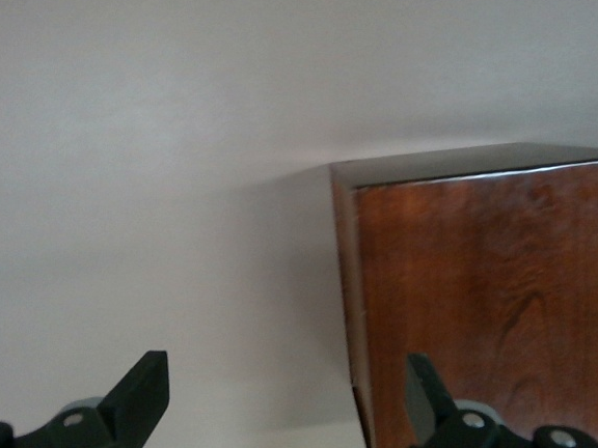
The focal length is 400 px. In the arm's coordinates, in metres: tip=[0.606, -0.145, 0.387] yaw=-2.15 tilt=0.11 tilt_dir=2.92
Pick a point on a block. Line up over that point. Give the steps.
Block: at (489, 257)
Where the gripper would land: (292, 211)
Gap right in the picture ≈ 0.175 m
Gap up in the picture ≈ -0.010 m
Picture right, in the arm's axes = (cos(yaw), sin(yaw)) = (cos(-2.15), sin(-2.15)) = (-0.547, -0.837)
Picture up, in the arm's axes = (-sin(yaw), cos(yaw)) = (0.837, -0.547)
Move = gap right * picture right + gap up * picture up = 0.175 * (-0.547, -0.837) + (-0.010) * (0.837, -0.547) = (-0.104, -0.141) m
New position = tip + move = (0.606, -0.145) + (-0.104, -0.141) = (0.502, -0.286) m
Length of the move = sqrt((-0.104)^2 + (-0.141)^2) = 0.175 m
Lined up before the move (within 0.02 m)? 0.175 >= 0.02, so no
